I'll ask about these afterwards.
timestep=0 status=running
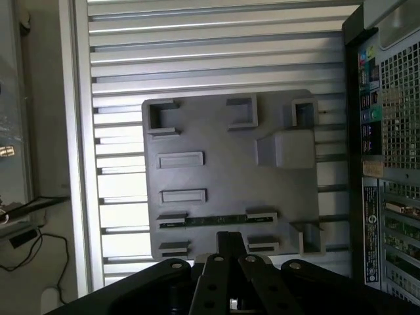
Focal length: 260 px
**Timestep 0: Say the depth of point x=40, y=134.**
Estimated at 45.9 in.

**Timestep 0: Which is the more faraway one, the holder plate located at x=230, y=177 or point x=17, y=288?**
Point x=17, y=288 is farther.

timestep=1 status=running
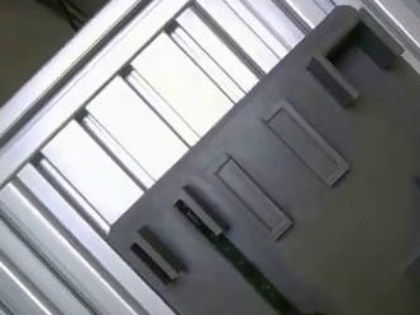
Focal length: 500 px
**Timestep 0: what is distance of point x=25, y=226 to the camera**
Estimated at 41.4 in.

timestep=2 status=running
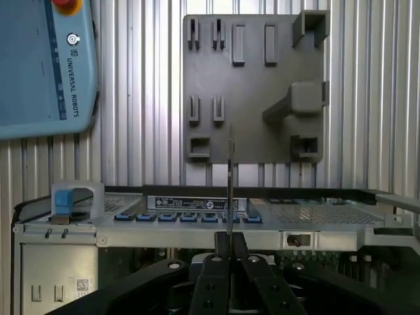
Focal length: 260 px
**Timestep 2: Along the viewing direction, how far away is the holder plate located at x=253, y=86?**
Its depth is about 14.8 in.

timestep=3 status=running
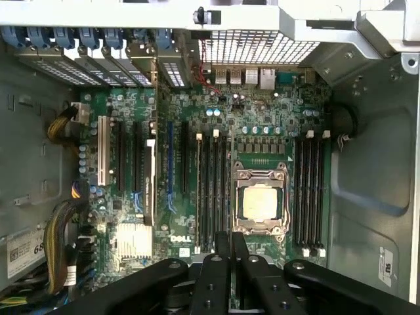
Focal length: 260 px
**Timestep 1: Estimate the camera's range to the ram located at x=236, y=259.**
Roughly 11.8 in.

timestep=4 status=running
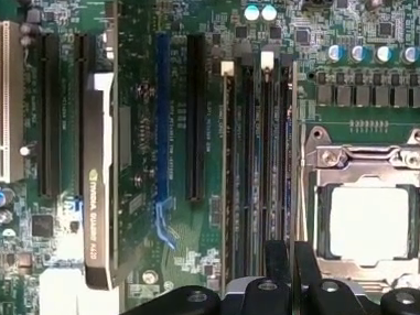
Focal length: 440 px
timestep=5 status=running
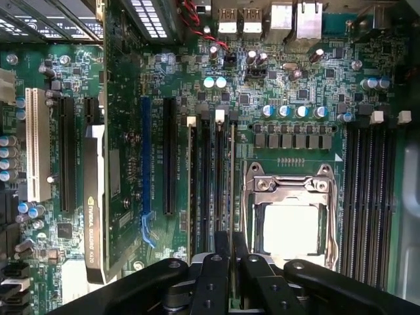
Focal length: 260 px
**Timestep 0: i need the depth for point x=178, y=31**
That's 13.2 in.

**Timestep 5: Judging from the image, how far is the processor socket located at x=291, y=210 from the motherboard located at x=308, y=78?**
Around 4.1 in.

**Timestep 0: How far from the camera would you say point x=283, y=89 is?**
The camera is 13.0 in from point x=283, y=89.

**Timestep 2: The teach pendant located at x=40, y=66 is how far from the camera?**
Around 13.8 in.

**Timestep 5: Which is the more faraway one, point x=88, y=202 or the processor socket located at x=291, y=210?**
The processor socket located at x=291, y=210 is further away.

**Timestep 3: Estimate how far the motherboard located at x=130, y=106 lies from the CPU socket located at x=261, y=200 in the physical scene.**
Estimated: 8.0 in.

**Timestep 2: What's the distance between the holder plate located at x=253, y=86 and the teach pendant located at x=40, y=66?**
Close to 11.7 in.

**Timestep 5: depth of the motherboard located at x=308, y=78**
7.9 in or so.

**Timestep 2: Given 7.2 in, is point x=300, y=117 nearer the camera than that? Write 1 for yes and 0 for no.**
0

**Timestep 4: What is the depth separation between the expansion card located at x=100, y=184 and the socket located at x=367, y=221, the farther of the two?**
Estimated 2.1 in.

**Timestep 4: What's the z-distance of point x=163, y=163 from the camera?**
Roughly 9.8 in from the viewpoint.

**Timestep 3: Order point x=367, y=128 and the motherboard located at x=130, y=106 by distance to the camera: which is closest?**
Should be point x=367, y=128.

